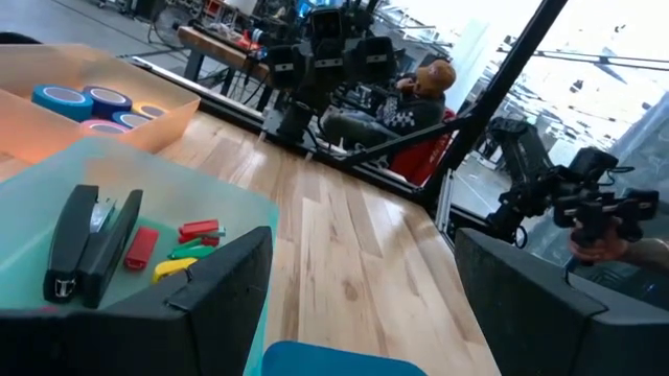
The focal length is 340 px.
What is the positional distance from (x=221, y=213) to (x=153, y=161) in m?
0.084

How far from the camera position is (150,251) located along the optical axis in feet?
0.984

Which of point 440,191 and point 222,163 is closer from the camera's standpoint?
point 222,163

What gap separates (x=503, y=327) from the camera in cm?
8.3

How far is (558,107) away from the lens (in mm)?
3741

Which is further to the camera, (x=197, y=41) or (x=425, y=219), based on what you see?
(x=197, y=41)

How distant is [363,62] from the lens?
19.77 inches

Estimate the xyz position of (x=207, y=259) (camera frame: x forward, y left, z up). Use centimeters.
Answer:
(8.0, 3.1, -1.6)

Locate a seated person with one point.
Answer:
[419,99]

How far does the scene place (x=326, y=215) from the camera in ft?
1.807

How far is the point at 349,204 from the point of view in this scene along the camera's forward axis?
2.092 ft

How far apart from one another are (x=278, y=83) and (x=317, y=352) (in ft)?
1.361

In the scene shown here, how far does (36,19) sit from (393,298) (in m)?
3.717

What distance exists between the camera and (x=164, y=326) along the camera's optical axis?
0.051 metres

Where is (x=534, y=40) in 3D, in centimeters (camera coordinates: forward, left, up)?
(76.7, -45.3, 34.7)

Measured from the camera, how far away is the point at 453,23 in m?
3.890

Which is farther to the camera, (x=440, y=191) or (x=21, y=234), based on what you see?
(x=440, y=191)

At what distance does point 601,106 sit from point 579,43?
75.0 cm
